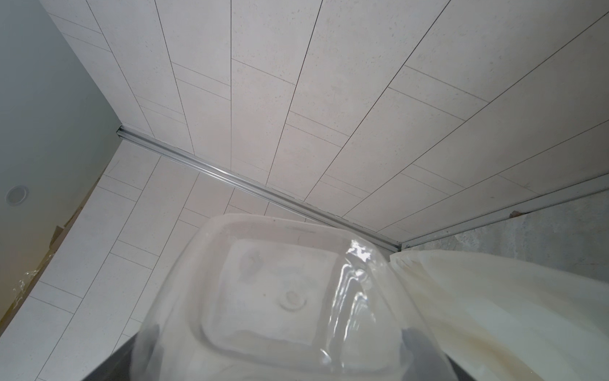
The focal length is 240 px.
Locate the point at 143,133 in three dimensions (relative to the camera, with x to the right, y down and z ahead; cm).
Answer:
(-48.7, -15.9, 69.3)

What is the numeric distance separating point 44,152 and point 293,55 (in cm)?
181.5

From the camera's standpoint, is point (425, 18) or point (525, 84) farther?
point (525, 84)

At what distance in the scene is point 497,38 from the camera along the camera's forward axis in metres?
0.301

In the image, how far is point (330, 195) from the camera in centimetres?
68.9

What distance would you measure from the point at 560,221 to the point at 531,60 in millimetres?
258

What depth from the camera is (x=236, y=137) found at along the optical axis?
1.915ft

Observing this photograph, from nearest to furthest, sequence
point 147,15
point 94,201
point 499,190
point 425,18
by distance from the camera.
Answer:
point 425,18, point 147,15, point 499,190, point 94,201

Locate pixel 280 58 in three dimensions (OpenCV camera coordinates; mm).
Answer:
(-39, -190, 381)

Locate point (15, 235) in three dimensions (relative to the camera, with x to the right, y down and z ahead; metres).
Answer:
(-1.887, 0.273, 1.387)

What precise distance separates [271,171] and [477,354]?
1.766 ft

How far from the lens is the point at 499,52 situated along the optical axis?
0.313 metres

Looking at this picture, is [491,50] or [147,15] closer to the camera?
[491,50]

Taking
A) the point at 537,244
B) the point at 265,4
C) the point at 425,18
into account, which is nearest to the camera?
the point at 425,18

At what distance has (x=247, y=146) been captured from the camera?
60.2 cm

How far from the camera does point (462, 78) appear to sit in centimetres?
34.6

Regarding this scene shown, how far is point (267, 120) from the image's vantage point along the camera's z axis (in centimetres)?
50.6

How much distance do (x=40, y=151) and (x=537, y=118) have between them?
2082mm

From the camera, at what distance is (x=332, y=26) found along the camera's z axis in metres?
0.327

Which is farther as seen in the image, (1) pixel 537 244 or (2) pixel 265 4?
(1) pixel 537 244

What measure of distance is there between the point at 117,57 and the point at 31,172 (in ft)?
5.006

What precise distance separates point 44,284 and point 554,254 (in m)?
1.077

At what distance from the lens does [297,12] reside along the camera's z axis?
321 millimetres
